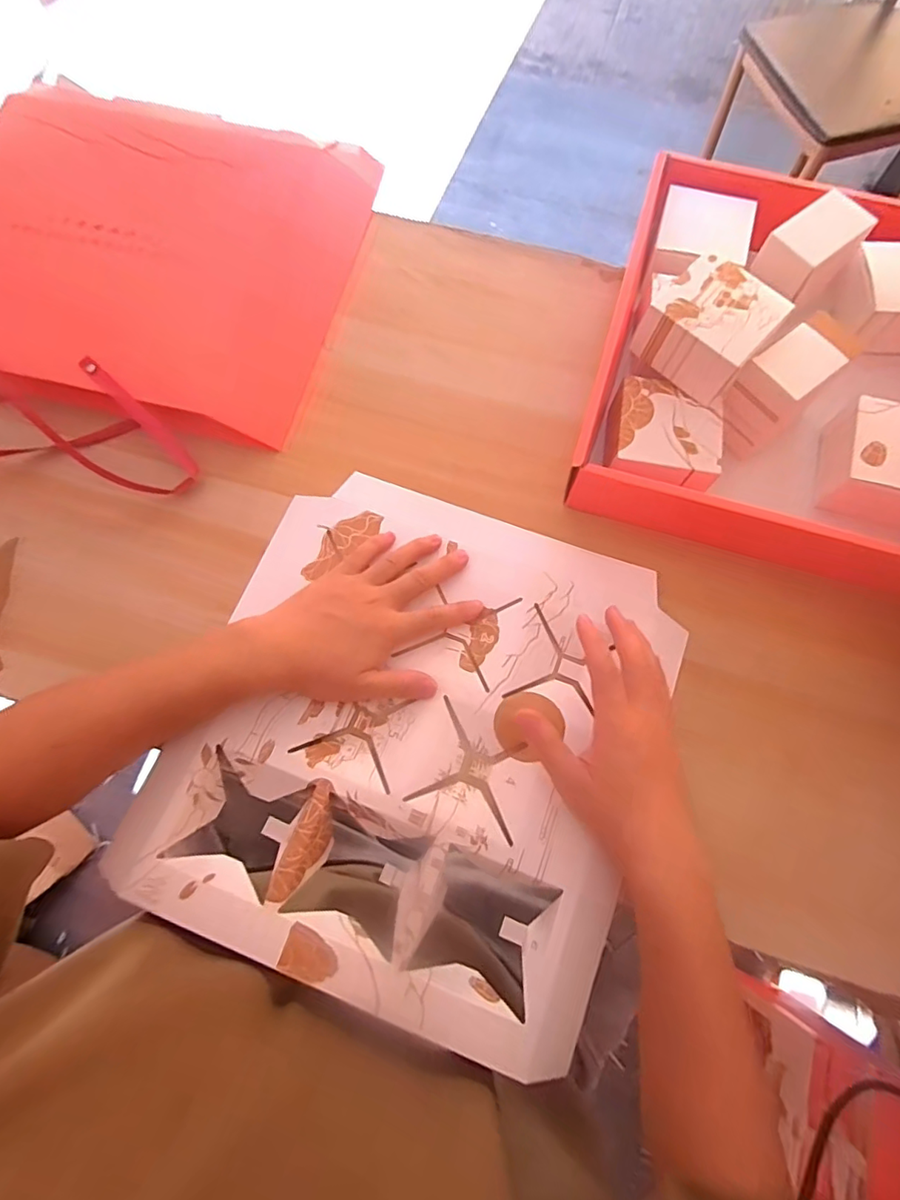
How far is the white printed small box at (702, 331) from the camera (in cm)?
45.6
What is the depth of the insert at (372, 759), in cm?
44.0
